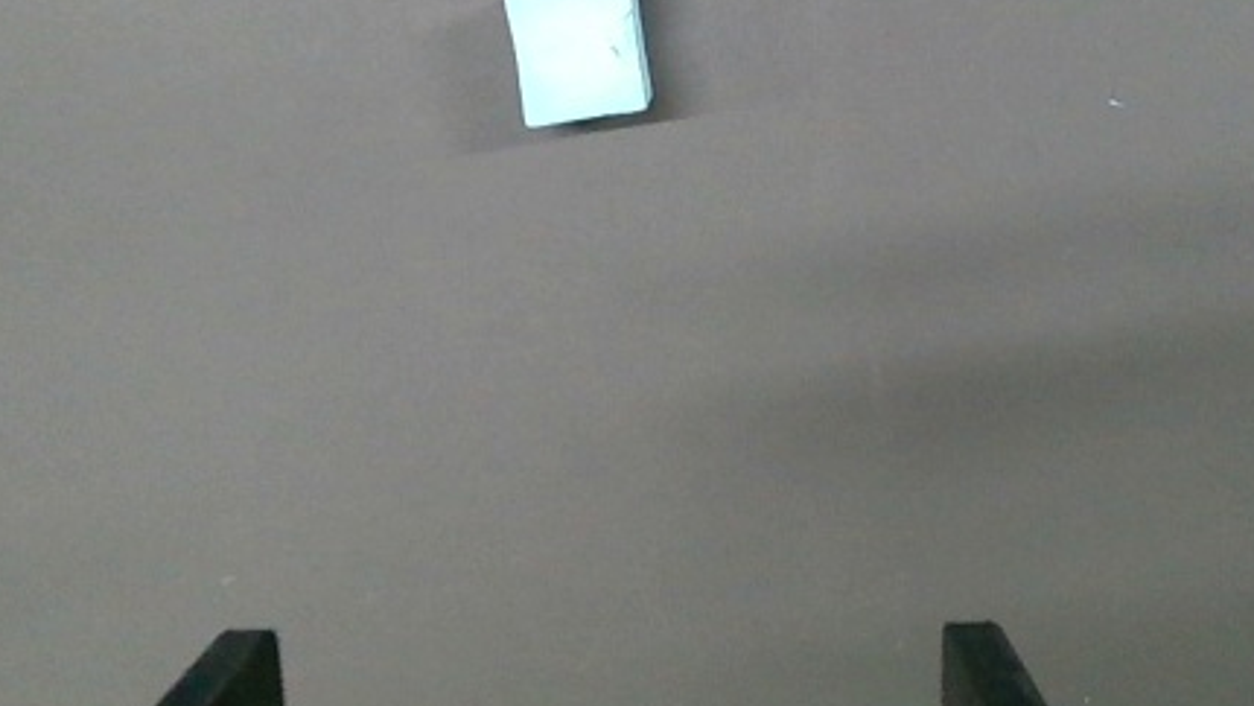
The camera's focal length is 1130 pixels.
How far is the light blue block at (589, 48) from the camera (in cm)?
51.7
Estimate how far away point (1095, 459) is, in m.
0.61
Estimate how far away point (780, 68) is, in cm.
56.6
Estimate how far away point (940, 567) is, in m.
0.63
